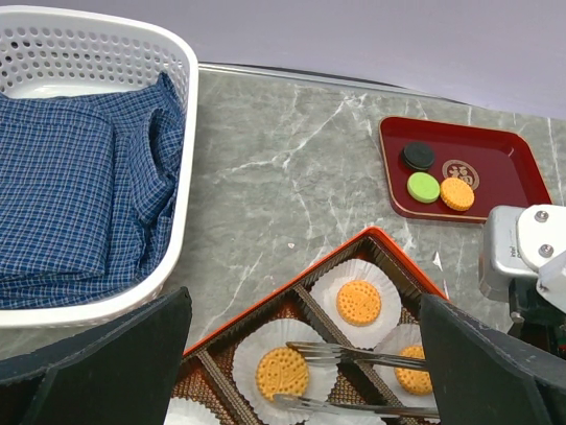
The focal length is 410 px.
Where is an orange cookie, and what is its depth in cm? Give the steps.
Location: (357, 302)
Opposite edges: (358, 280), (358, 326)
Size in the image = 326 − 280 = 46 px
Real size ≈ 4.9 cm
Depth = focal length × real size ÷ size in the image = 410 × 4.9 ÷ 46 = 43.7 cm
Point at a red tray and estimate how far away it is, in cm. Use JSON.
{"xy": [492, 159], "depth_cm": 59.9}
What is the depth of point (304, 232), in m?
0.471
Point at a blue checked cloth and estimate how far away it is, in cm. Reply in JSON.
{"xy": [139, 127], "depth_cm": 41.1}
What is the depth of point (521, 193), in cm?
57.6
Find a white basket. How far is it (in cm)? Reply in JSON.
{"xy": [46, 52], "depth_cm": 46.3}
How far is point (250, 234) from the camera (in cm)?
45.4
